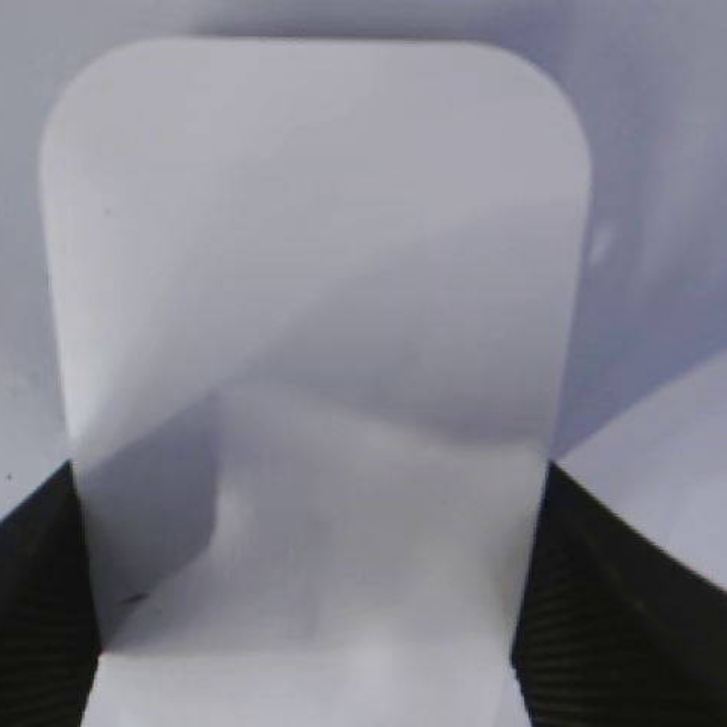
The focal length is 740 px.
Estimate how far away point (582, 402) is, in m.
0.135
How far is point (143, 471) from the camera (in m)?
0.102
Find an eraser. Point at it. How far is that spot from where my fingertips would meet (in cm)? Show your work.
Where the fingertips would meet: at (303, 491), depth ≈ 12.1 cm
Eraser: at (315, 302), depth ≈ 9.5 cm
Ahead = object depth − fingertip depth = 9.5 − 12.1 = -2.6 cm
Right of the fingertips ≈ 0.2 cm
Down from the fingertips ≈ -3.0 cm
Total distance = √(ahead² + right² + down²) = √((-2.6)² + 0.2² + (-3.0)²) = 4.0 cm
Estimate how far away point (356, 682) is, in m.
0.117
